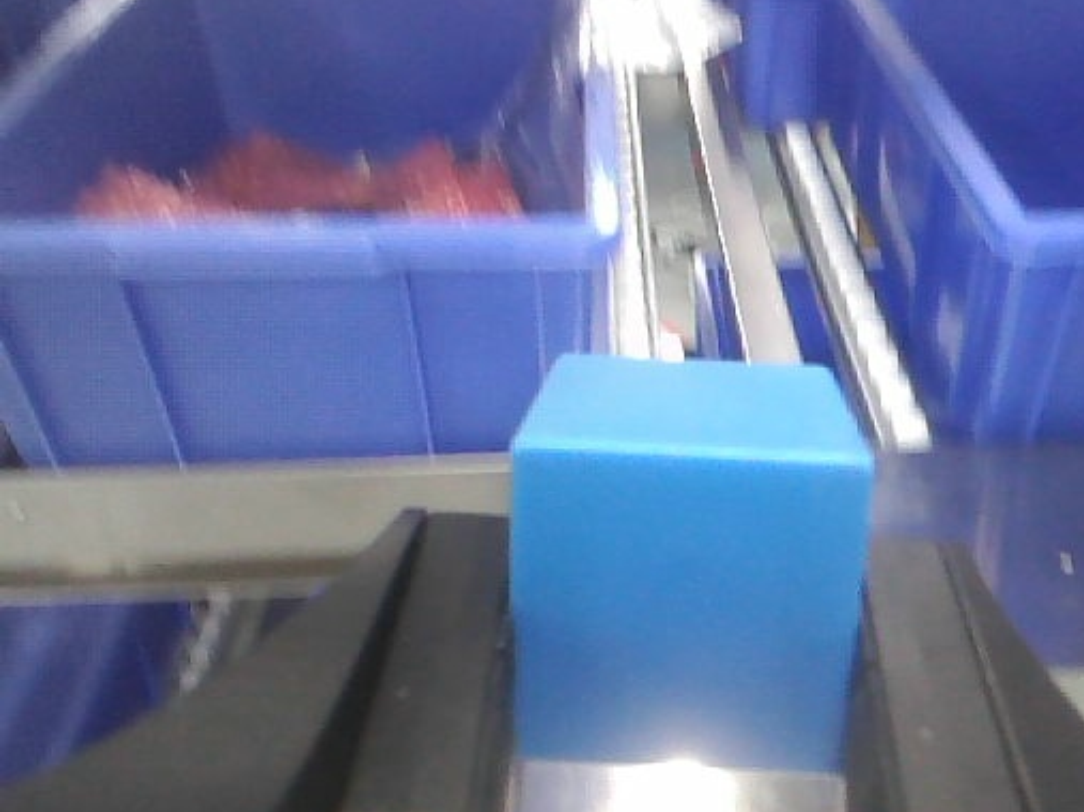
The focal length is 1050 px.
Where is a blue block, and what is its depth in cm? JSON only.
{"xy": [691, 496], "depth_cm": 9.8}
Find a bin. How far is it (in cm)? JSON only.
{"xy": [264, 336], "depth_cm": 53.4}
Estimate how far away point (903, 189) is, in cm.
73.6
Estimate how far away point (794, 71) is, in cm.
96.9
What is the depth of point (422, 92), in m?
0.923
